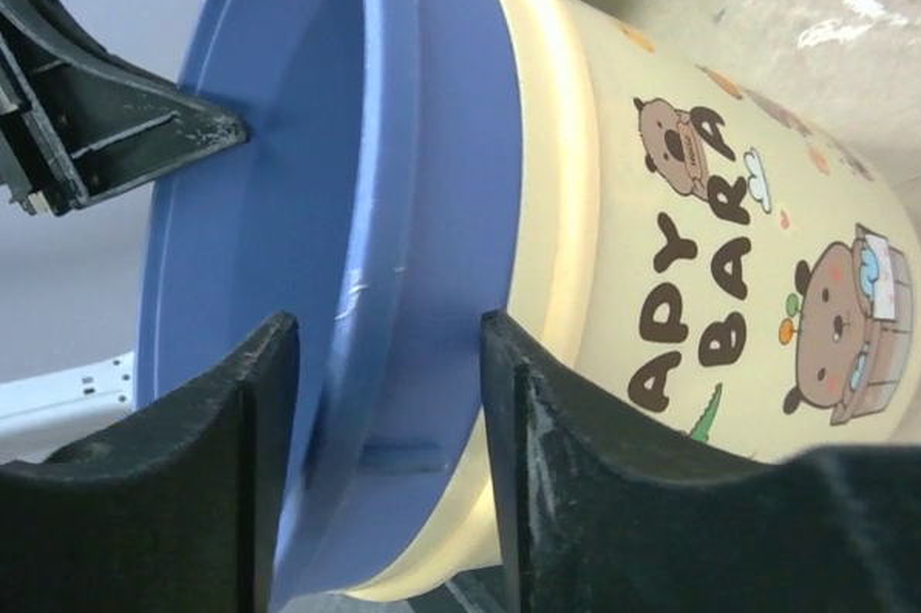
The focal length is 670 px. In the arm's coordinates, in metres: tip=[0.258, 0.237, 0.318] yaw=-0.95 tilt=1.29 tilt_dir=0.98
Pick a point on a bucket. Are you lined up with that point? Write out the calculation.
Bucket: at (753, 311)
Spot straight below the gripper: (852, 365)
Gap right in the picture ~ 0.035 m, after correcting for the viewing angle (in raw pixels, the point is left of the landing spot)
Gap up in the picture ~ 0.008 m
Picture right, in the arm's axes = (cos(yaw), sin(yaw)) = (cos(-0.95), sin(-0.95)) = (0.582, -0.813)
Picture up, in the arm's axes = (-sin(yaw), cos(yaw)) = (0.813, 0.582)
Move = gap right * picture right + gap up * picture up = 0.035 * (0.582, -0.813) + 0.008 * (0.813, 0.582) = (0.027, -0.024) m
New position = tip + move = (0.258, 0.237) + (0.027, -0.024) = (0.285, 0.213) m
Length of the move = sqrt(0.027**2 + (-0.024)**2) = 0.036 m
Lined up (within 0.02 m)? 0.036 >= 0.02, so no
